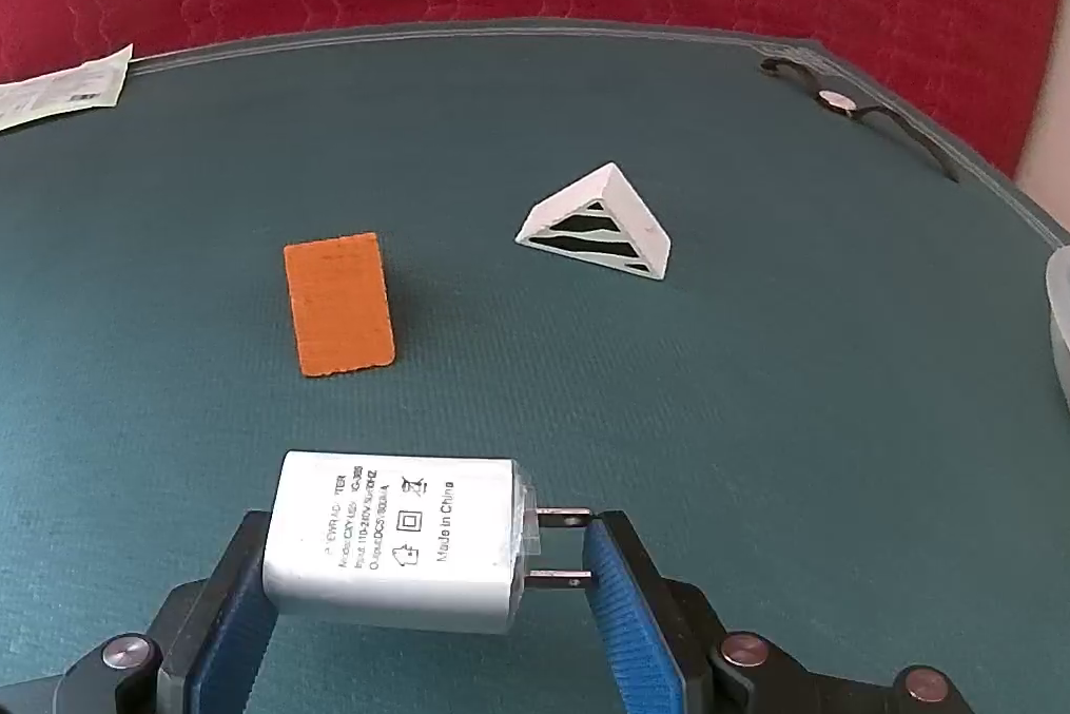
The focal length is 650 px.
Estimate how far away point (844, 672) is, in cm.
12.2
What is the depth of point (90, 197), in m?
0.280
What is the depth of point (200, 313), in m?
0.216
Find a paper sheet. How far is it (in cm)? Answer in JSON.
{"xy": [89, 87], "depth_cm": 38.5}
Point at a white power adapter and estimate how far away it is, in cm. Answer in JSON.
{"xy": [423, 543], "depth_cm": 10.1}
